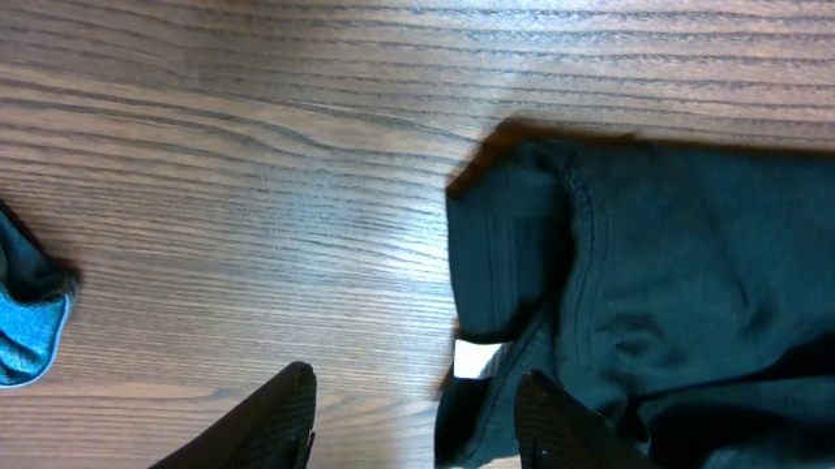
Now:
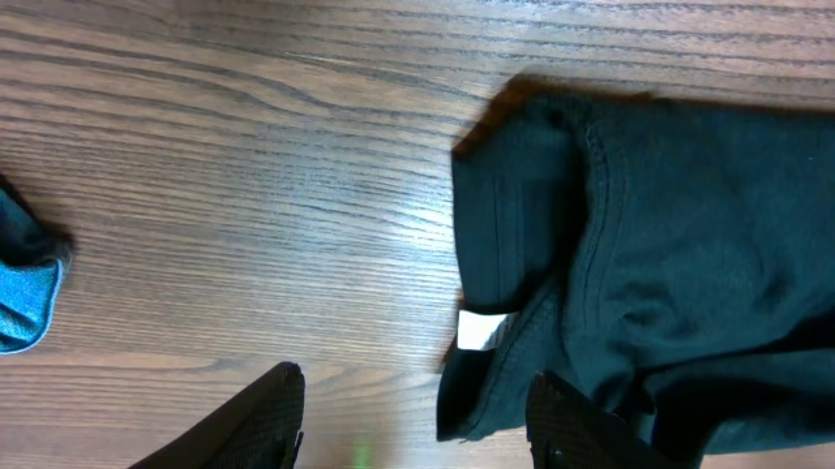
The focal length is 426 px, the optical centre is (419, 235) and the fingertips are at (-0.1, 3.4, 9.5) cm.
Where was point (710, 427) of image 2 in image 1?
[703, 456]
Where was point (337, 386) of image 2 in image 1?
[335, 414]
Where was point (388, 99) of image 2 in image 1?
[384, 142]
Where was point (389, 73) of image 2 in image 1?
[386, 118]
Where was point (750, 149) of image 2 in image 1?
[728, 188]
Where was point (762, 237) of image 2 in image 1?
[745, 271]
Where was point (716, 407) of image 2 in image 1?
[709, 435]
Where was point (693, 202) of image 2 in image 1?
[675, 239]
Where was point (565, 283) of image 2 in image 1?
[557, 314]
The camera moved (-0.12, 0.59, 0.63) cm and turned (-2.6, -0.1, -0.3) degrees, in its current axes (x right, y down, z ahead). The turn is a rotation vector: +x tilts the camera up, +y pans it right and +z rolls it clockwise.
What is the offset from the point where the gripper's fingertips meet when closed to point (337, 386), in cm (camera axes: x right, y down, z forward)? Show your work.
Same point in image 1: (335, 414)
Lens distortion: small
With the camera's turn undone = (335, 414) rotated by (2.6, 0.1, 0.3) degrees = (336, 391)
Disparity in y = 391 - 386 = 5 px, too small to triangulate
Depth by eye ≈ 24.5 cm
Right of the camera = (x - centre x) * depth / focal length = (337 - 419) * 24.5 / 426 = -4.7 cm
Down from the camera = (y - centre y) * depth / focal length = (386 - 235) * 24.5 / 426 = 8.7 cm
Offset = (right, down, depth) - fingertips = (-4.7, 8.7, 24.5) - (-0.1, 3.4, 9.5) = (-4.6, 5.3, 15.0) cm
Between the fingers? no
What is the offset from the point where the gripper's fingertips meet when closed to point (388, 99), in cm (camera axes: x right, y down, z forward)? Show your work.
Same point in image 1: (384, 142)
Lens distortion: small
With the camera's turn undone = (384, 142) rotated by (2.6, 0.1, 0.3) degrees = (385, 121)
Disparity in y = 121 - 99 = 22 px
Pixels from centre = 121 - 235 = -114 px
Depth = (focal length * move down - pixels from centre * move ahead) / disparity = (426 * 0.59 - (-114) * 0.63) / 22 = (251.34 - (-71.82)) / 22 = 323.16 / 22 = 14.7 cm
Right of the camera = (x - centre x) * depth / focal length = (388 - 419) * 14.7 / 426 = -1.1 cm
Down from the camera = (y - centre y) * depth / focal length = (99 - 235) * 14.7 / 426 = -4.7 cm
Offset = (right, down, depth) - fingertips = (-1.1, -4.7, 14.7) - (-0.1, 3.4, 9.5) = (-1.0, -8.1, 5.2) cm
Between the fingers? no
